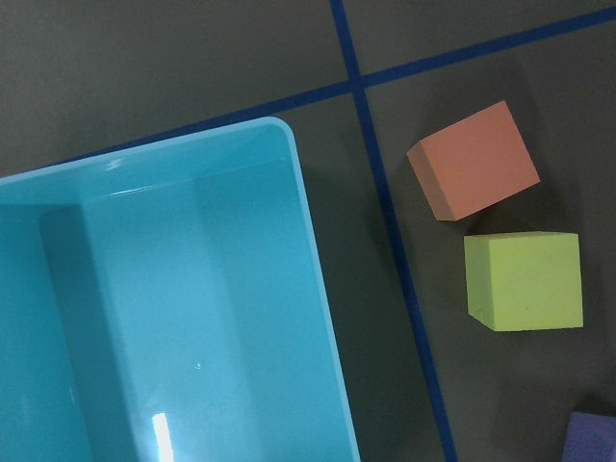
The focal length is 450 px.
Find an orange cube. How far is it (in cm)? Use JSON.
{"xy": [473, 161], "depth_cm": 30.3}
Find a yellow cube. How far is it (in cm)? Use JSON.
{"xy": [525, 281], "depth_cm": 30.5}
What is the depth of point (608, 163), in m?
0.35
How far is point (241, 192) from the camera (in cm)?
36.5
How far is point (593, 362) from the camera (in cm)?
35.9
